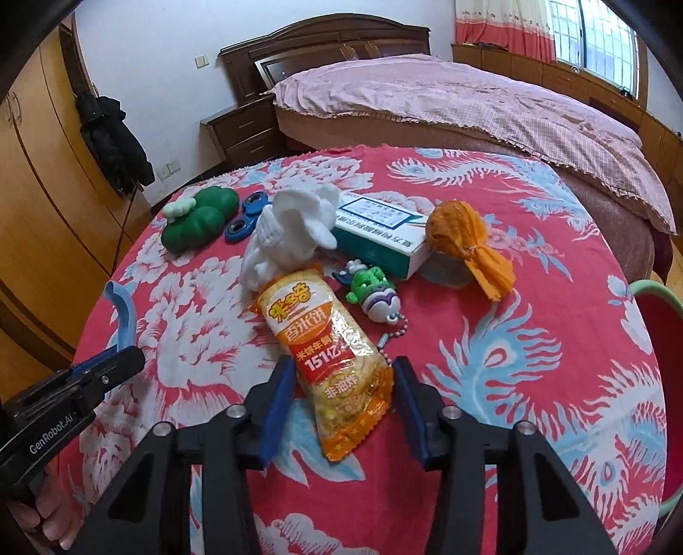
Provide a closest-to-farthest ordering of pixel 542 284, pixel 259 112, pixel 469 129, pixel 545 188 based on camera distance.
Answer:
pixel 542 284 → pixel 545 188 → pixel 469 129 → pixel 259 112

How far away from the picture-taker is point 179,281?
0.205 meters

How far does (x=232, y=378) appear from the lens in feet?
0.462

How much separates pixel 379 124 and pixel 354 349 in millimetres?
915

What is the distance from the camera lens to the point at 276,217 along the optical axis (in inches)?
5.76

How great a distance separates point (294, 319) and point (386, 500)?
3.91 inches

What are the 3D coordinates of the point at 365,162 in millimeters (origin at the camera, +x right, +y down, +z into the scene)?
(26, -153, 270)

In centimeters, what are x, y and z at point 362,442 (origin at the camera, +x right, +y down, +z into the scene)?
(0.9, 6.8, 10.9)

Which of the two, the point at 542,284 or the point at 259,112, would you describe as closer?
the point at 542,284

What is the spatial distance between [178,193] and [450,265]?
0.417 meters

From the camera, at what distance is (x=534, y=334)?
0.397ft

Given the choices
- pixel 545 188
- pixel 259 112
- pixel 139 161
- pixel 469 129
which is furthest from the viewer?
pixel 259 112

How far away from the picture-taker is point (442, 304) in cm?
14.6

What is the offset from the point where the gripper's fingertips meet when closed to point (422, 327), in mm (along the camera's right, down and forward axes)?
(43, -19, 10)

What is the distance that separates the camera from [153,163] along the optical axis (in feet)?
4.265

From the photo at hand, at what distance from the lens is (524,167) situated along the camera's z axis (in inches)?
9.07

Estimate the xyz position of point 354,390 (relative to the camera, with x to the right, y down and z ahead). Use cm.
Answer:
(0.5, 4.1, 10.9)

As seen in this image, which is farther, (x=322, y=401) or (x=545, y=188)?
(x=545, y=188)

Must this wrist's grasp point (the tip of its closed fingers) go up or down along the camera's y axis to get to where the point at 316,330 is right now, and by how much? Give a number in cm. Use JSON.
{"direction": "up", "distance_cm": 2.1}

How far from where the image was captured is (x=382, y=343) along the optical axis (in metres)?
0.136

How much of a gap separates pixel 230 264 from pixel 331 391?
145mm

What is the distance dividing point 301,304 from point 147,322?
159 millimetres

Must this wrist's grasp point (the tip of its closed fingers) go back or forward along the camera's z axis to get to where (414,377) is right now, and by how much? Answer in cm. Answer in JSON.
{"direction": "back", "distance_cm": 3.0}

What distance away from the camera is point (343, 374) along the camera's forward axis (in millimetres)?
111

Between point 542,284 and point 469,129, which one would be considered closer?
point 542,284

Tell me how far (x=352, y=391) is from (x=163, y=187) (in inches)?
81.13

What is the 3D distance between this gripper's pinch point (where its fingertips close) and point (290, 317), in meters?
0.037
